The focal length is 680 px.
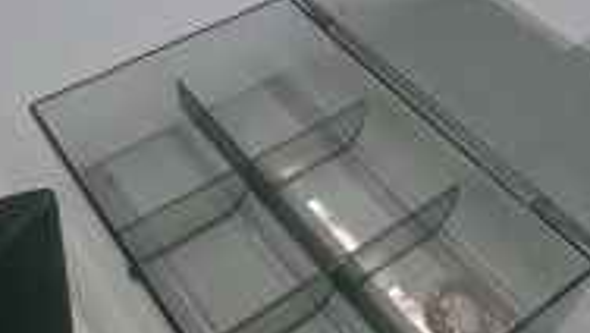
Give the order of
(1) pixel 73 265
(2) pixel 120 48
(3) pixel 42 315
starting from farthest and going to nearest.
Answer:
1. (2) pixel 120 48
2. (1) pixel 73 265
3. (3) pixel 42 315

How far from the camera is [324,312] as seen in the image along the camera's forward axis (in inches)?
10.05

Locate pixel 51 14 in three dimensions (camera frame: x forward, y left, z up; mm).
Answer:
(382, 134, 84)

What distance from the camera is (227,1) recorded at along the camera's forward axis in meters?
0.387

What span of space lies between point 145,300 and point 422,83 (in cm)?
16.7

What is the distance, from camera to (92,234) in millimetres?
286

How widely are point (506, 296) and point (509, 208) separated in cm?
3.8

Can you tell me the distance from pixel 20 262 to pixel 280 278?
196 mm

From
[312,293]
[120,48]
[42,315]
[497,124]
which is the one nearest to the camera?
[42,315]

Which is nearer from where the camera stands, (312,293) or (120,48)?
(312,293)

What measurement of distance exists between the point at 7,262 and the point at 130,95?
0.747 feet

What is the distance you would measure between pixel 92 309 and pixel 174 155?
0.261ft

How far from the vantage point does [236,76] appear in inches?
12.90

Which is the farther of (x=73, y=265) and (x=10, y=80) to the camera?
(x=10, y=80)

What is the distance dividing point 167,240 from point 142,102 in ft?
0.217

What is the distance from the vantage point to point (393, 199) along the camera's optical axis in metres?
0.291

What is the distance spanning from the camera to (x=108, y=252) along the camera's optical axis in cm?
28.0

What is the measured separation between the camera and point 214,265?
0.273 meters

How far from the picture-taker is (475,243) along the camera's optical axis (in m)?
0.272

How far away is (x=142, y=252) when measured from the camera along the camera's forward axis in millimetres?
269

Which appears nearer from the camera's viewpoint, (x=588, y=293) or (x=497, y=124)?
(x=588, y=293)

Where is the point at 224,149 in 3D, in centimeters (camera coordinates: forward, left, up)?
(29.5, 3.0, 0.7)

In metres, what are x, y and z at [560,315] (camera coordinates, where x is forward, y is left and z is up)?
(0.229, -0.091, -0.051)
